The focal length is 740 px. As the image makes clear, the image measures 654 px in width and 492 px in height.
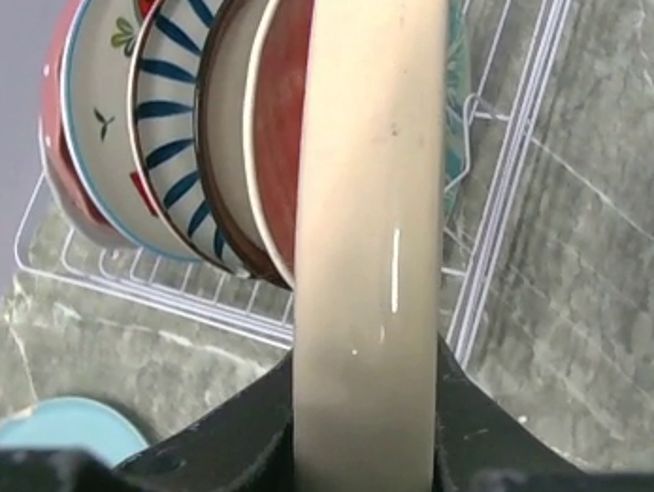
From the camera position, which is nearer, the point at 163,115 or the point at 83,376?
the point at 163,115

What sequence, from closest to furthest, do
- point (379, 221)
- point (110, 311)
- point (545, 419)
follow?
point (379, 221), point (545, 419), point (110, 311)

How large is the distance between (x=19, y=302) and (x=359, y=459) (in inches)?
24.68

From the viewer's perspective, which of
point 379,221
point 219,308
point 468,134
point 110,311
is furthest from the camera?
point 110,311

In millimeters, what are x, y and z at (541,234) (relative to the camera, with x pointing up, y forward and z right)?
(7, 477, 142)

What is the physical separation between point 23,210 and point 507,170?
16.29 inches

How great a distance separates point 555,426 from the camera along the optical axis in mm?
441

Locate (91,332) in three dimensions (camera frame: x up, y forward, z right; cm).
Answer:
(-6.9, 61.0, -18.5)

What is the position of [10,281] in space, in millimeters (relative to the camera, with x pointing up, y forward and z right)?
(-31, 663, -269)

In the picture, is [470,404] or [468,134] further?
[468,134]

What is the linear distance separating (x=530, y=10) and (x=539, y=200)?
0.149m

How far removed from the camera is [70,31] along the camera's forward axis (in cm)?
41.6

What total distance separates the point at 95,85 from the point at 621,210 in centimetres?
32.7

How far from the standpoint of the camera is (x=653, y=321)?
0.432 m

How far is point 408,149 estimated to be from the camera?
0.254 feet

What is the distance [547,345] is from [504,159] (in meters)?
0.133

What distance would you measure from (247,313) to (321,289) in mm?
480

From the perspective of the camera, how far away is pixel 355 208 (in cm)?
7.8

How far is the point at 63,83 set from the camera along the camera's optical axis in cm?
41.6

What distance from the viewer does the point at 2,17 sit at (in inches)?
23.13

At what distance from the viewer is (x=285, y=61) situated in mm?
359

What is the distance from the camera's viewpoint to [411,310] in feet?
0.255

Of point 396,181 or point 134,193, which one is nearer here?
point 396,181
